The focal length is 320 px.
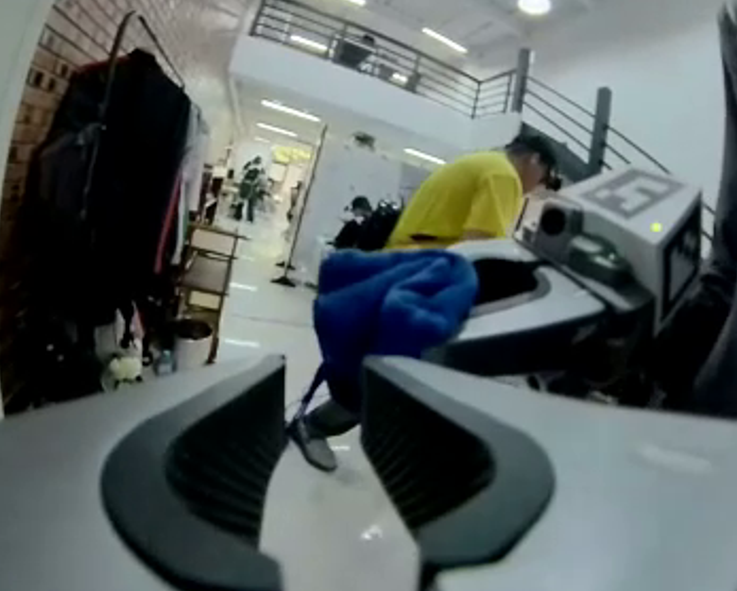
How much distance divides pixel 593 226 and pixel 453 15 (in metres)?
5.098

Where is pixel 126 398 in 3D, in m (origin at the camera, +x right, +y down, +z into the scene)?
(-0.063, 0.031, 0.073)

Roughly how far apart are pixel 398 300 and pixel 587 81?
4905 mm

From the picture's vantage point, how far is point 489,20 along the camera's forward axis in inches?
131.69

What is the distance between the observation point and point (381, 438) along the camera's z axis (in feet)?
0.385

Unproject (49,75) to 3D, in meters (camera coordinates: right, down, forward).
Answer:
(-0.959, -0.603, 0.523)

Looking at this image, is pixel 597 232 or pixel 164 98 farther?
pixel 164 98

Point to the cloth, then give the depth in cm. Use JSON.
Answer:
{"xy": [393, 296], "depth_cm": 13.6}

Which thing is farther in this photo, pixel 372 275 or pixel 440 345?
pixel 372 275

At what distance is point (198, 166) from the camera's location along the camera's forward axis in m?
1.229

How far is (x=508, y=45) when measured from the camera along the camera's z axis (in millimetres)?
3643

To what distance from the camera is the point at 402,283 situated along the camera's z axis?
5.62 inches

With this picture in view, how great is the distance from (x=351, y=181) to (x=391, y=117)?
1161 mm

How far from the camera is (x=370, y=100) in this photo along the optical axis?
148.87 inches

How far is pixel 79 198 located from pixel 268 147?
3.954 metres

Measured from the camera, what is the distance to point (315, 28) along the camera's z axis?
11.010ft

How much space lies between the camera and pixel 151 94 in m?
0.835

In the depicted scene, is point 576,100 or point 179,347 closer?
point 179,347
